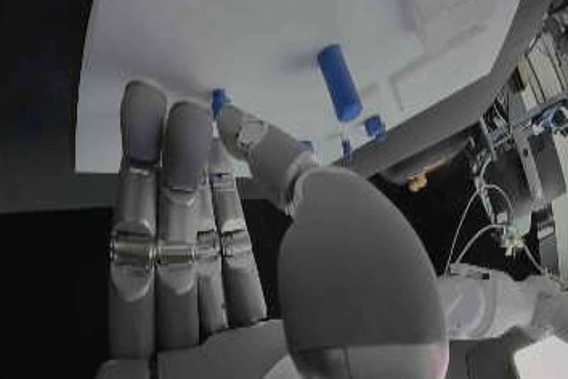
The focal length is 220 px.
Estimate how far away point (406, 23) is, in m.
0.12
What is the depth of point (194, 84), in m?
0.13
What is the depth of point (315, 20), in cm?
10.9
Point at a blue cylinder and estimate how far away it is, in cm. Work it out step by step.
Position in the image: (345, 101)
Edge pixels: (327, 46), (352, 119)
Apparent size = √((352 - 327)² + (119 - 46)²) = 77 px
Actual size ≈ 4.3 cm
Distance from the camera = focal length × actual size / apparent size = 220 × 4.3 / 77 = 12.3 cm
